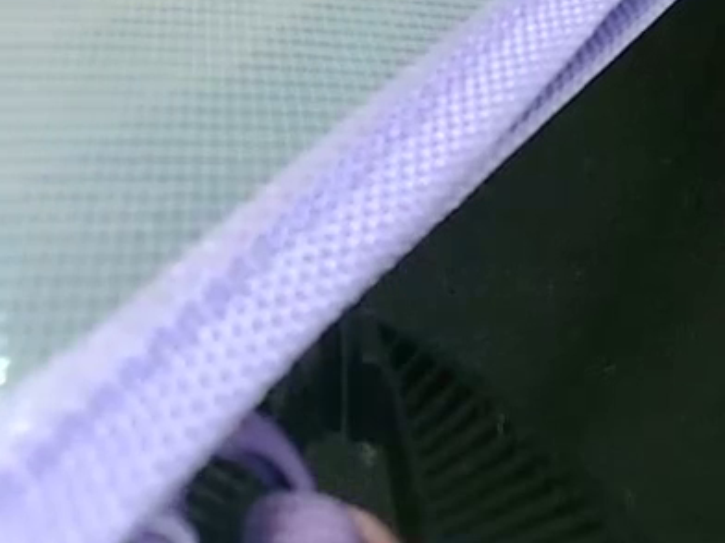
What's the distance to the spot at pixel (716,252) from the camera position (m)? 0.243m or so.
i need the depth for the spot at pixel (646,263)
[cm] Approximately 24.5cm.
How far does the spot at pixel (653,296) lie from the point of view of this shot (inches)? 9.8in from the camera.
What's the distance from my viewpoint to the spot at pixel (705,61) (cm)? 22.8cm or so.
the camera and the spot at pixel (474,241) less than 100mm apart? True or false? False.
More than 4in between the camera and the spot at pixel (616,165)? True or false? True.
